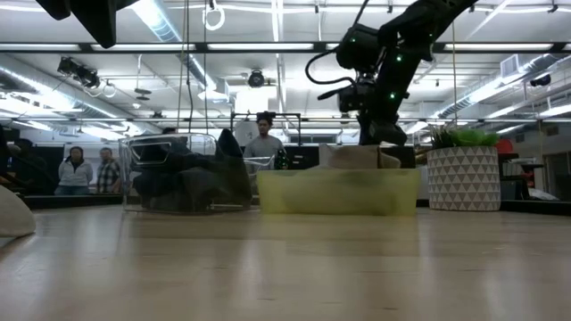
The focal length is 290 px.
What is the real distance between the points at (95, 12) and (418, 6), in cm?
43.8
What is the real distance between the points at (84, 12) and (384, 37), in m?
0.430
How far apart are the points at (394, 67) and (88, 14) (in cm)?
41.2
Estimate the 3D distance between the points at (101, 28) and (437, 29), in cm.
47.1
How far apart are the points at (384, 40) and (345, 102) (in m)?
0.130
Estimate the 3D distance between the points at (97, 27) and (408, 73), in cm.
42.6
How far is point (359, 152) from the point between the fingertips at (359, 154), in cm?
1.0
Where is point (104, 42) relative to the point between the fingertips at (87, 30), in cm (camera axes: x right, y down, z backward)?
-0.1, -0.1, -2.3
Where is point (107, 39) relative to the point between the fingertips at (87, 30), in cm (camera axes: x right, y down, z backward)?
0.1, -0.3, -2.3
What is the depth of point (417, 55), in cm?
45.8
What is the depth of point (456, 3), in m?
0.451
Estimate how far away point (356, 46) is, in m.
0.494
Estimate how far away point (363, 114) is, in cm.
55.1
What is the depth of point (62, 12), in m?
0.196
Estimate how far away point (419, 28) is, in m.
0.461
